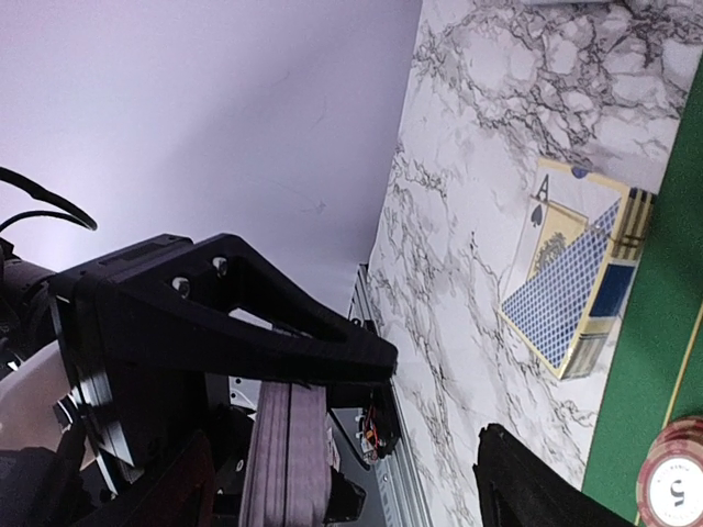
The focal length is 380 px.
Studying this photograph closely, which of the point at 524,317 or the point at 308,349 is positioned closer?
the point at 308,349

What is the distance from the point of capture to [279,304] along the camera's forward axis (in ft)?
0.407

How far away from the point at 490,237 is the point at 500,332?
6.6 cm

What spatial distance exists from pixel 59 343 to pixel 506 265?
0.239 meters

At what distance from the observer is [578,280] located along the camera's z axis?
141 millimetres

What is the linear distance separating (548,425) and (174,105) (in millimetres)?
537

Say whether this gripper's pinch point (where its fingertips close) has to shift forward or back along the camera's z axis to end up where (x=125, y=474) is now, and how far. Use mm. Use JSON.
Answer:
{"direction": "forward", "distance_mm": 24}

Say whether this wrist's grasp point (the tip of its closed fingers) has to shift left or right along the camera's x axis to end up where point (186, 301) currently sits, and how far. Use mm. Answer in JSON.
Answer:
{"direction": "left", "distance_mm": 42}

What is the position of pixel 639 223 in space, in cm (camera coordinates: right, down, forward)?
(11.9, -1.5, 11.9)

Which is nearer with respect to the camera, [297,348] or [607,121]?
[297,348]

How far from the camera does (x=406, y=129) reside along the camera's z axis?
0.436 metres

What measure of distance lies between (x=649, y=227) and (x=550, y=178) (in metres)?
0.056

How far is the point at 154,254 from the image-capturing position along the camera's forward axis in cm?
11.3

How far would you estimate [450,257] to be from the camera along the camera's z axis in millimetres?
311

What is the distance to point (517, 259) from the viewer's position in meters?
0.187

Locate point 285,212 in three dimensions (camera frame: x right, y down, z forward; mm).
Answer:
(-87, -74, 570)

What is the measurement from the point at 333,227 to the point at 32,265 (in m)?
0.469

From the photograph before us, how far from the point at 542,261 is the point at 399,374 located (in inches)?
11.05

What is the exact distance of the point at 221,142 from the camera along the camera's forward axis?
495mm

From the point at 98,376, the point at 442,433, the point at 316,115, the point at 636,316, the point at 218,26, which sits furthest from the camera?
the point at 316,115

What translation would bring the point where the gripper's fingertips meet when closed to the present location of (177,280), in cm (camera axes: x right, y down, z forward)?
(-4.7, -4.6, 0.5)

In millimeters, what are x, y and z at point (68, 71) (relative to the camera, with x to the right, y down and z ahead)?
(-390, -269, 394)

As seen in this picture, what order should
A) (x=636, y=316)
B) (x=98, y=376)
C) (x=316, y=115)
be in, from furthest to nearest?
(x=316, y=115) > (x=636, y=316) > (x=98, y=376)

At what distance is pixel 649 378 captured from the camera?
0.112 m

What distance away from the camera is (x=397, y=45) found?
44.3 cm

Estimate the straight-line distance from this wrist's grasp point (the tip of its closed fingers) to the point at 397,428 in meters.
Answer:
0.339

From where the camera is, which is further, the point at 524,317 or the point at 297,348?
the point at 524,317
